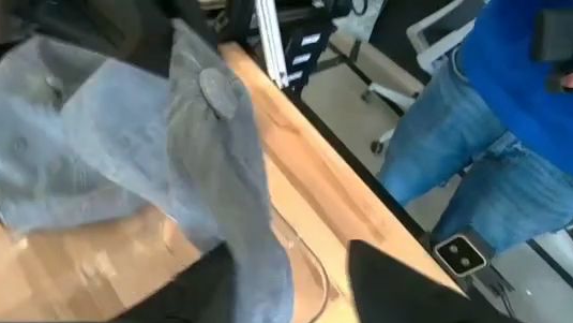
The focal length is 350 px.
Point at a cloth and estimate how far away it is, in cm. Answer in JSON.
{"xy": [519, 199], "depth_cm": 68.4}
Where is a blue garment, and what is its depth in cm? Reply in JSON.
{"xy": [541, 116], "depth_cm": 56.8}
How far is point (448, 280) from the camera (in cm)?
41.5
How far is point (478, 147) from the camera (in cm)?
73.8
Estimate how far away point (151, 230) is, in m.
0.332
